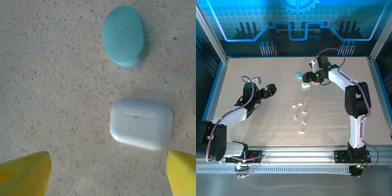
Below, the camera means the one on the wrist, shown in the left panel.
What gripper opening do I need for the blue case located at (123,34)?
A grasp on the blue case located at (123,34) requires a jaw opening of about 4.1 cm.
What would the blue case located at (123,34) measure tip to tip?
End to end, the blue case located at (123,34) spans about 6.1 cm.
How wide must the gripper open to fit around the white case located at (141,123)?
A grasp on the white case located at (141,123) requires a jaw opening of about 5.8 cm.
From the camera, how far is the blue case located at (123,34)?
Along the camera's viewing axis, the blue case located at (123,34) is 15.4 cm out.
